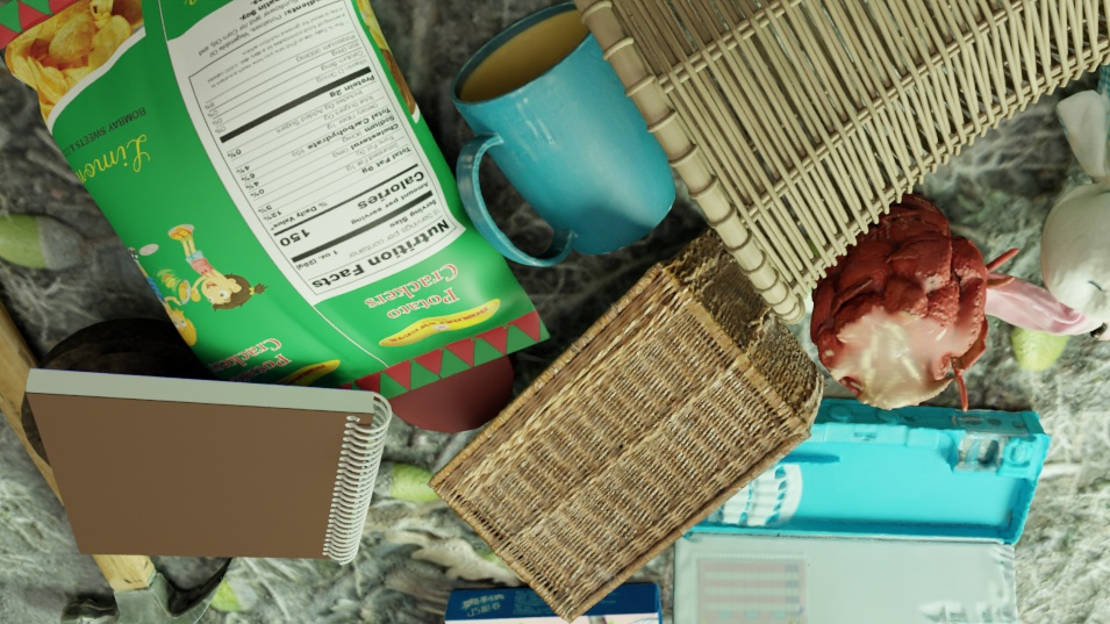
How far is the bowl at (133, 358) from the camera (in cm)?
63.6
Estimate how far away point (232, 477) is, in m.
0.610
